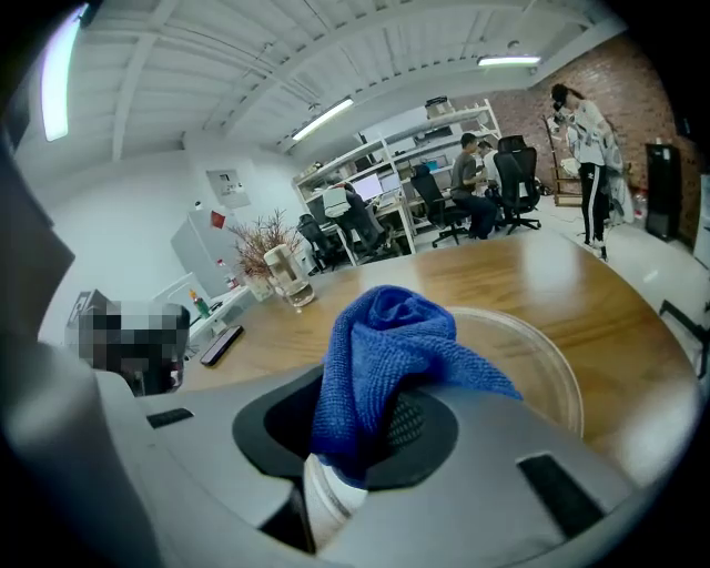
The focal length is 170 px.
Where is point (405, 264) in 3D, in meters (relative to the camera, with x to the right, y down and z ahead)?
(0.133, -0.039, 0.402)

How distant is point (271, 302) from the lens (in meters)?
0.548

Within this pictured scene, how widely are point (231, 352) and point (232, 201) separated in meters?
2.237

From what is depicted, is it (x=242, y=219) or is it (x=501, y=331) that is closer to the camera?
(x=501, y=331)

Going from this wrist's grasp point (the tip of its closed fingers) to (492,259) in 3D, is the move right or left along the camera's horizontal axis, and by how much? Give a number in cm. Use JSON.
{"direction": "right", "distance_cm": 28.0}

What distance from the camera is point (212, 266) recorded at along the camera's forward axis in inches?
47.25

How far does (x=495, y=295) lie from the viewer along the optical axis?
0.198 metres

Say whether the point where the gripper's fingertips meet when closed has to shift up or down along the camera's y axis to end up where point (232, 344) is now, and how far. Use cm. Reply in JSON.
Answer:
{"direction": "down", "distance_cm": 12.4}

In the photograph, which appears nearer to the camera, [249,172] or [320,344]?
[320,344]

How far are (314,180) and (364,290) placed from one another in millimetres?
3758

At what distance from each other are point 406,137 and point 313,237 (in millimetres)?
2516

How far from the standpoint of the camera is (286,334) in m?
0.335

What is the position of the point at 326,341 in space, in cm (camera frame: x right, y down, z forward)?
(-4.2, 10.3, 27.0)

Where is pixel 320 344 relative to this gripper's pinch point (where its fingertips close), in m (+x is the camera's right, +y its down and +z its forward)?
(-0.046, 0.056, 0.163)

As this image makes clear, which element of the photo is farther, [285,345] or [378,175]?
[378,175]

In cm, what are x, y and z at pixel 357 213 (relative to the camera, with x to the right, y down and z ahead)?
(6.7, -74.1, 178.6)

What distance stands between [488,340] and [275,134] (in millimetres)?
4031

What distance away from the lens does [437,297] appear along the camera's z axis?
252 millimetres

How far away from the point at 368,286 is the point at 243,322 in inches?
16.96

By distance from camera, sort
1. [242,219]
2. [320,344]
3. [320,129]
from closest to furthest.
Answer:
[320,344], [242,219], [320,129]

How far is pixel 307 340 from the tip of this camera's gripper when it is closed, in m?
0.207

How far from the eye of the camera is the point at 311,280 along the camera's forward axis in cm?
58.0

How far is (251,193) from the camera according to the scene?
2095 mm

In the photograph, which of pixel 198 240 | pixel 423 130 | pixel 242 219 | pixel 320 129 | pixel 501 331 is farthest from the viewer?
pixel 320 129

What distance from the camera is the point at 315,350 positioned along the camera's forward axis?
261 millimetres

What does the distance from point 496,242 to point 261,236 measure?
602 mm

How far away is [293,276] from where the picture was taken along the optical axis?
15.09 inches
